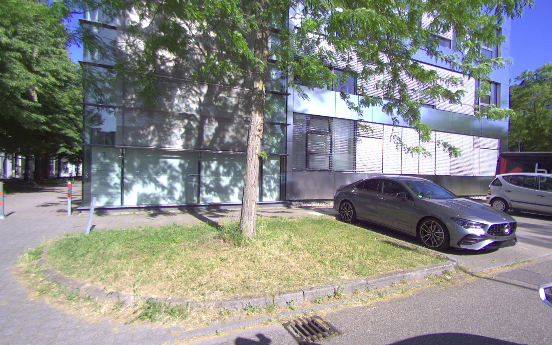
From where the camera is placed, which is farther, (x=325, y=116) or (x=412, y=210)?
(x=325, y=116)

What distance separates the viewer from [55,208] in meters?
8.69

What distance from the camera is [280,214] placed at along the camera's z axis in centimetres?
809

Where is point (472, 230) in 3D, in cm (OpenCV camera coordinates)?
(361, 99, 526)

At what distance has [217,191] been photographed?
374 inches

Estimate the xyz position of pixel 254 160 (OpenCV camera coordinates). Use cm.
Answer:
(-44, -25, 519)

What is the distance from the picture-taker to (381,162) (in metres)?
13.3

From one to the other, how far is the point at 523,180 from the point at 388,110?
8.13 metres

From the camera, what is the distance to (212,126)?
29.9 ft

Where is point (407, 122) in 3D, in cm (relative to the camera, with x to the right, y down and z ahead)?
(346, -134, 758)

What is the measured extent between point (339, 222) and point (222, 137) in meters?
4.57

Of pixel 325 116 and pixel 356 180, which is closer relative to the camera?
pixel 356 180

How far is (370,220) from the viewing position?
7.47 meters

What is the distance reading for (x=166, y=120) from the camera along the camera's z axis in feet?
27.9

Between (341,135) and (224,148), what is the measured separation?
5916 mm

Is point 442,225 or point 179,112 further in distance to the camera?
point 179,112

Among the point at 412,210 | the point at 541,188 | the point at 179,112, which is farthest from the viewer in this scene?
the point at 541,188

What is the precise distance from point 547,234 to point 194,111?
33.3ft

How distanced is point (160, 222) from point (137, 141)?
2762 mm

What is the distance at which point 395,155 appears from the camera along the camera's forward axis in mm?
13758

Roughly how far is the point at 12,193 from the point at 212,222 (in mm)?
13286

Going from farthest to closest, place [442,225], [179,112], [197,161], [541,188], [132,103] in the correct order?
[541,188] → [197,161] → [179,112] → [132,103] → [442,225]

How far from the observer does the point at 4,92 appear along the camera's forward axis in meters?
9.82
